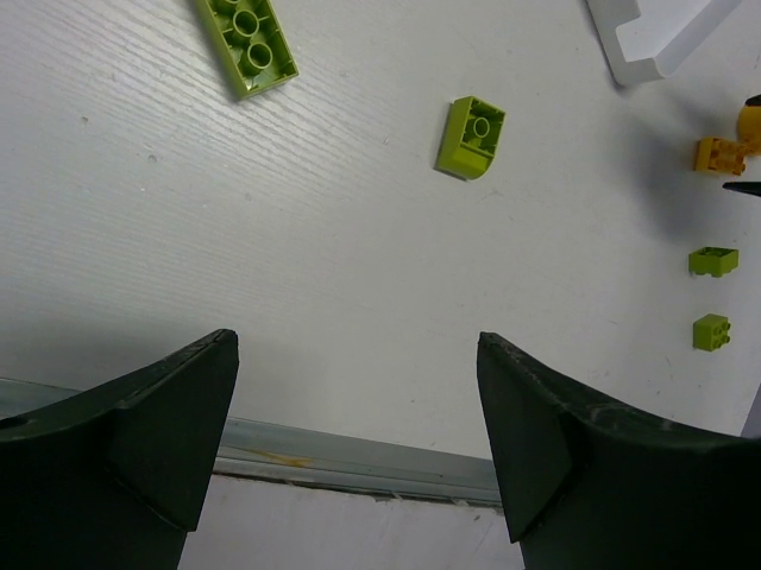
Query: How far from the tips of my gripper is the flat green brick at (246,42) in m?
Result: 0.186 m
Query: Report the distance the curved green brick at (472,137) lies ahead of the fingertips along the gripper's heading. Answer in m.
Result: 0.199 m
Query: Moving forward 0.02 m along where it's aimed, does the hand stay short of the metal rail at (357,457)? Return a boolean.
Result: true
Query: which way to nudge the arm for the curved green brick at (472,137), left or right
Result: right
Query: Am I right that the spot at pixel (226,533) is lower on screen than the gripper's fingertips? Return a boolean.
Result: true
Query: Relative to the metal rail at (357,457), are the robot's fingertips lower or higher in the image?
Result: higher
